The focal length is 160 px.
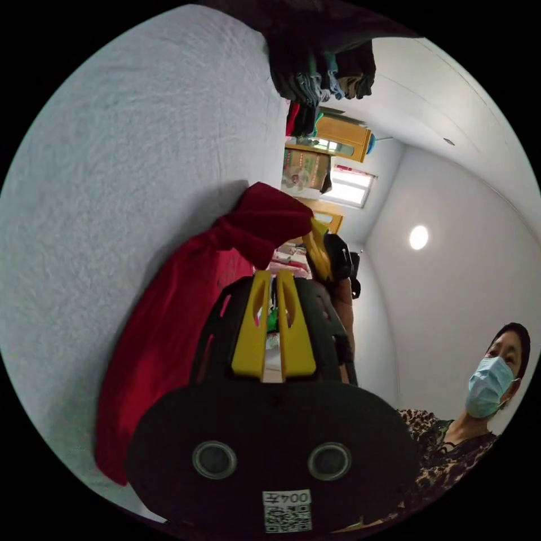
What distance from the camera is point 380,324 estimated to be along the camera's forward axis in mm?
2405

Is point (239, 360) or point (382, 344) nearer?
point (239, 360)

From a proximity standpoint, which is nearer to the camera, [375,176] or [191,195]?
[191,195]

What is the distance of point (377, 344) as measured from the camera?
2.192m

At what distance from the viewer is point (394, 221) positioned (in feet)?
8.533

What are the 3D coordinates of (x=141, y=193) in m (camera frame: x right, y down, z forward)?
(-0.071, -0.045, 0.061)

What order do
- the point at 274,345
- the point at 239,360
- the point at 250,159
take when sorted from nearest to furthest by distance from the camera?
the point at 239,360, the point at 250,159, the point at 274,345

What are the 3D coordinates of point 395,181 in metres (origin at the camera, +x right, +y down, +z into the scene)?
(2.618, -2.039, 2.447)

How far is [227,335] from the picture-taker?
0.245ft

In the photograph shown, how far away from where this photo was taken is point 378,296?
2780mm

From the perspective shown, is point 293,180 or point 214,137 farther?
point 293,180

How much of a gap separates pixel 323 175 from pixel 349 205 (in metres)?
1.485

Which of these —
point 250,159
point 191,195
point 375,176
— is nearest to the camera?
point 191,195

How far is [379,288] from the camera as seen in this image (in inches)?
114.57

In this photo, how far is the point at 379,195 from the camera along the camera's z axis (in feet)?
9.317

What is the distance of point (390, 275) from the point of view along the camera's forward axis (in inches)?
104.71

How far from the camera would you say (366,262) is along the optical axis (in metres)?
3.351

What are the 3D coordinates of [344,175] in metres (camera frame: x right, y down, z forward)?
(1.489, -2.114, 2.767)

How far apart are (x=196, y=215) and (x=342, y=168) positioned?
358.3 centimetres

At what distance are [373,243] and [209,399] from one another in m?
4.232

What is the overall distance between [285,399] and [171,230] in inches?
4.64

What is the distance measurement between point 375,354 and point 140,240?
2.947m

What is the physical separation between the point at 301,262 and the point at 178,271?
7.910ft
